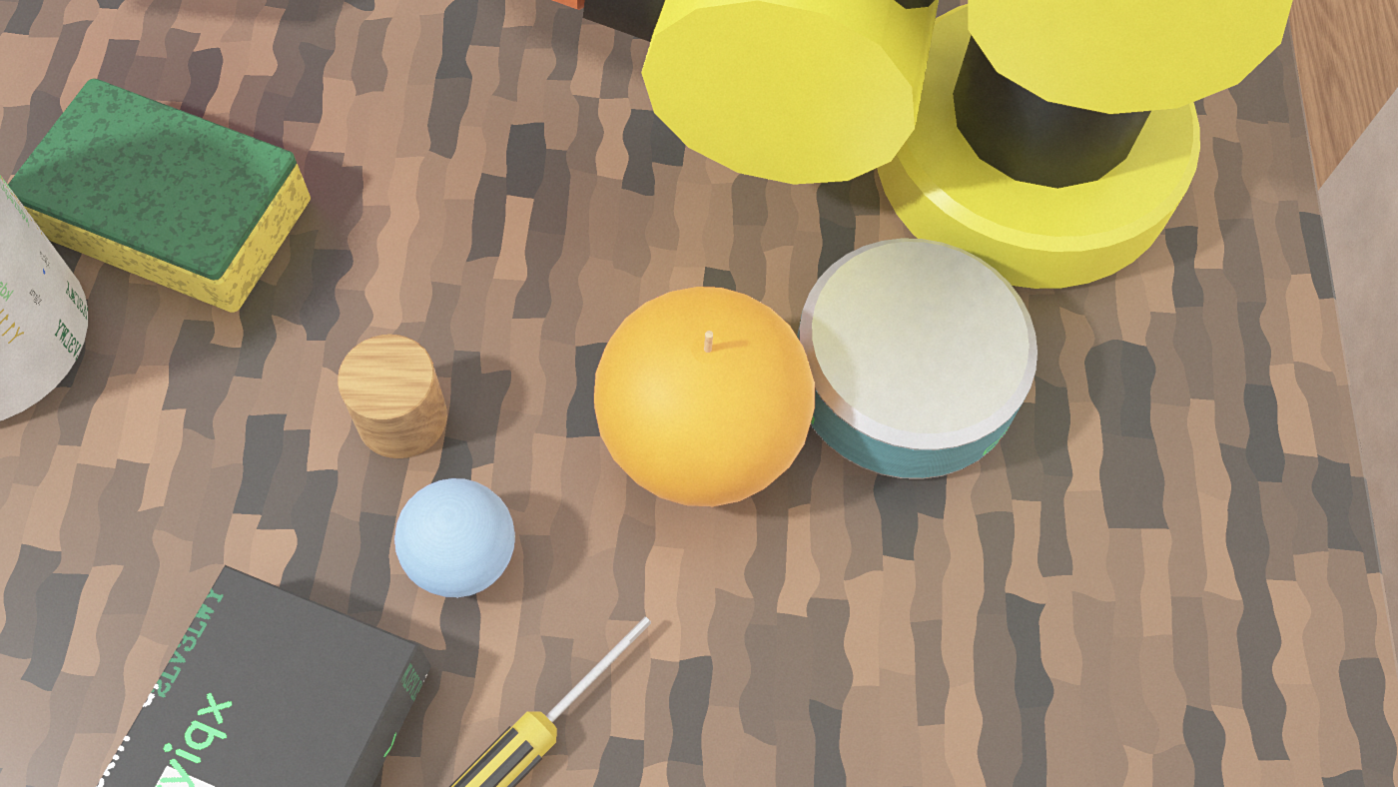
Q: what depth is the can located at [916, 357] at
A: 48.2 centimeters
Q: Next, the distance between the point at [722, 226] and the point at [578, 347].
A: 7.8 centimeters
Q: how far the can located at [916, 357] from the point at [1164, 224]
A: 12.7 centimeters
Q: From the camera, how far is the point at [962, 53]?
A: 54.1 centimeters
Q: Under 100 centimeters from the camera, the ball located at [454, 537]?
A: yes
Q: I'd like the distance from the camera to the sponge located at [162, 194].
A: 50.6 centimeters
